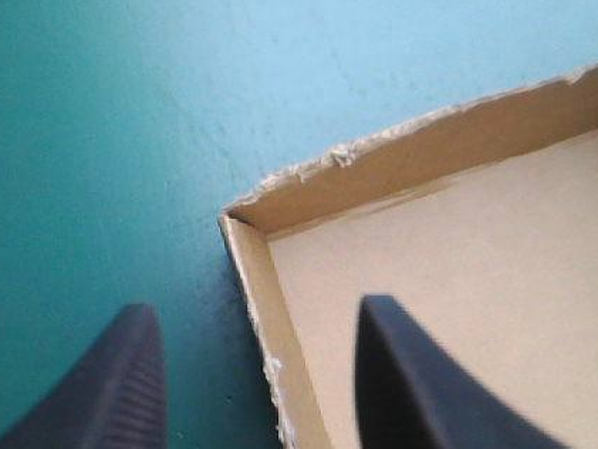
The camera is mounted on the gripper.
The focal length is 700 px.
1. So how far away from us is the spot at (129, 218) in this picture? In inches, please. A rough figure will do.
About 15 in.
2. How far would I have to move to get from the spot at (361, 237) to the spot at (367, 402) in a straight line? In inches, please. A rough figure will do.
They're about 10 in apart.
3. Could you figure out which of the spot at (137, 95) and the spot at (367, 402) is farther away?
It would be the spot at (137, 95).
